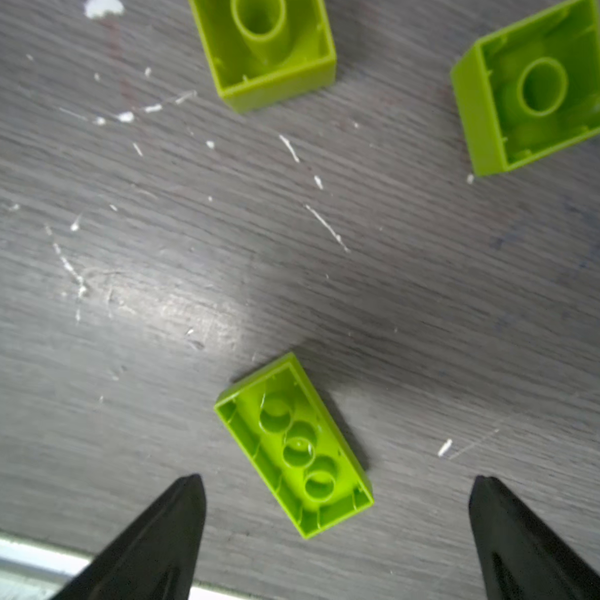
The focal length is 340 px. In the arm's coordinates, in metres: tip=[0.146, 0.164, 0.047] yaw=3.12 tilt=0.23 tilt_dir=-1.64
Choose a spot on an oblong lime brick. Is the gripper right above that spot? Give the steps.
Oblong lime brick: at (294, 448)
Going straight down, the gripper lands at: (346, 409)
Gap right in the picture ≈ -0.020 m
Gap up in the picture ≈ -0.010 m
Picture right, in the arm's axes = (cos(yaw), sin(yaw)) = (cos(3.12), sin(3.12)) = (-1.000, 0.022)
Picture up, in the arm's axes = (-sin(yaw), cos(yaw)) = (-0.022, -1.000)
Move = gap right * picture right + gap up * picture up = -0.020 * (-1.000, 0.022) + (-0.010) * (-0.022, -1.000) = (0.020, 0.010) m
Goal = tip + move = (0.146, 0.164) + (0.020, 0.010) = (0.166, 0.174) m
Length of the move = sqrt(0.020^2 + 0.010^2) = 0.022 m
Lined up (within 0.02 m)? 0.022 >= 0.02, so no
